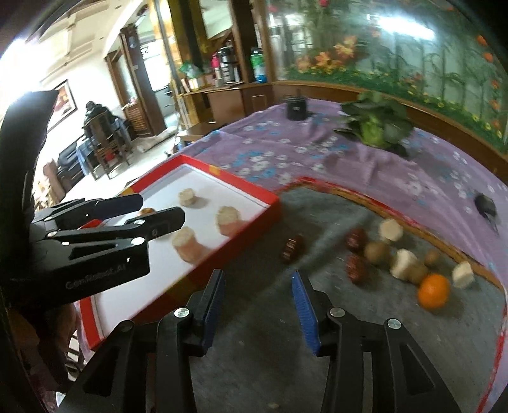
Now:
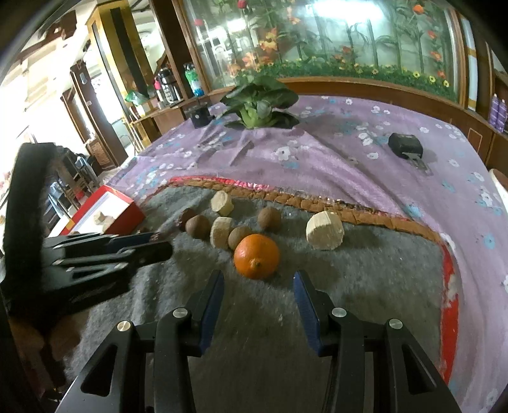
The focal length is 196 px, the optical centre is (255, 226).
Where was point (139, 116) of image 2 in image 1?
[190, 89]
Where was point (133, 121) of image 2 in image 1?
[183, 93]
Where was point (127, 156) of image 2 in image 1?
[165, 127]
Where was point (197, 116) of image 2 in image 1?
[296, 108]
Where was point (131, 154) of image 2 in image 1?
[171, 126]
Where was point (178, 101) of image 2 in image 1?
[236, 82]
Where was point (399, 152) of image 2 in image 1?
[482, 211]
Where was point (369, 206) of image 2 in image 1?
[474, 258]
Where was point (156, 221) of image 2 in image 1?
[306, 229]
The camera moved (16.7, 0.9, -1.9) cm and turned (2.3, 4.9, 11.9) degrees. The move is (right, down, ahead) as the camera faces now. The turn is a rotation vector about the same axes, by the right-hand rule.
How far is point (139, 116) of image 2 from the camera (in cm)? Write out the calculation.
Same point in image 1: (190, 89)
Lens distortion: too large to triangulate
Depth by eye ≈ 154.0 cm
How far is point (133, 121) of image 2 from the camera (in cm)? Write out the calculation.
Same point in image 1: (183, 93)
Lens distortion: too large to triangulate
Depth by eye ≈ 157.1 cm
